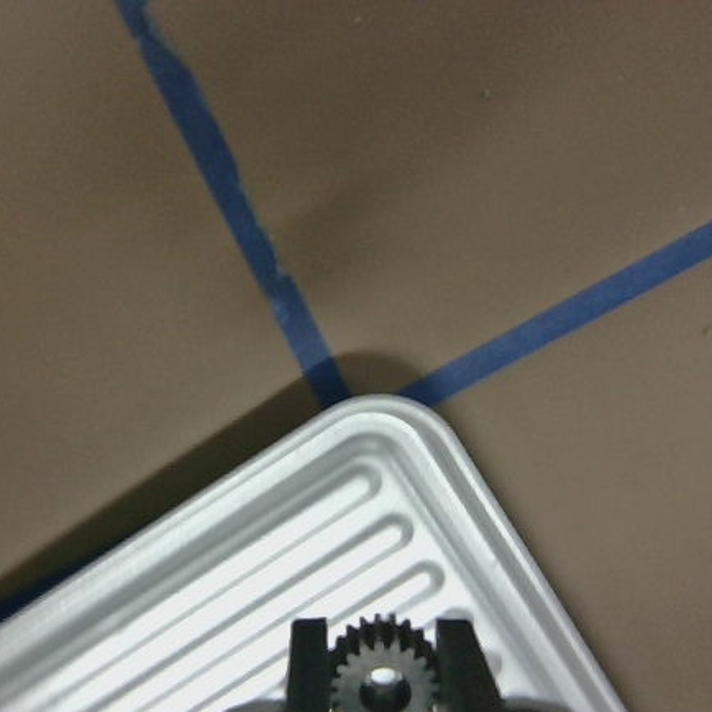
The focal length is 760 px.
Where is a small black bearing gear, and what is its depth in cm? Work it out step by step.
Pixel: (384, 665)
Opposite edges: (334, 679), (437, 675)
Size in pixels = sqrt((437 - 334)**2 + (679 - 675)**2) = 103 px
Physical size ~ 1.8 cm
Distance = focal length * physical size / size in pixels = 760 * 1.8 / 103 = 13.3 cm
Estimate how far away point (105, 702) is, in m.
0.251
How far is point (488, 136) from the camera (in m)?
0.218
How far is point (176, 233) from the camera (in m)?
0.217
